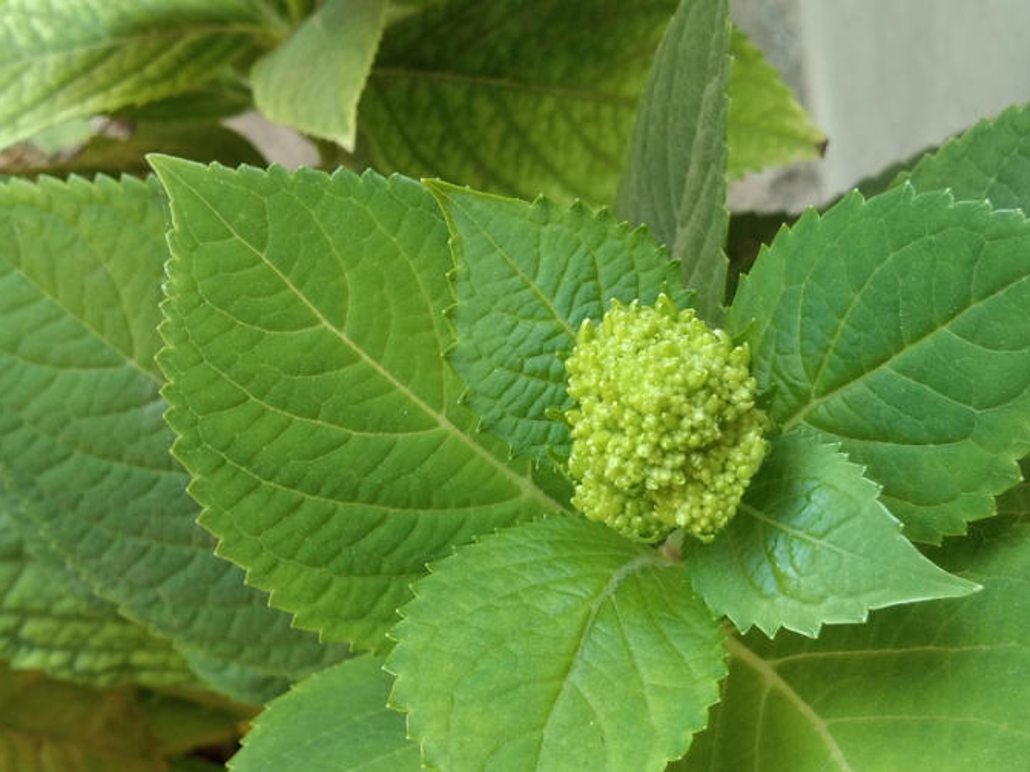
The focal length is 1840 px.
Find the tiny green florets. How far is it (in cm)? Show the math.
Location: (662, 421)
Edge pixels: (637, 304), (677, 525)
Span in pixels = √((677 − 637)² + (525 − 304)²) = 225 px
Physical span ≈ 3.2 cm
Depth = focal length × physical span ÷ span in pixels = 1840 × 3.2 ÷ 225 = 26.2 cm
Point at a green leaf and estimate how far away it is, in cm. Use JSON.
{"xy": [89, 401], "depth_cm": 34.0}
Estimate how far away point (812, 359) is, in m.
0.274
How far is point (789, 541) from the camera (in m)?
0.265
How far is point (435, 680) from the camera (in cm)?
26.4
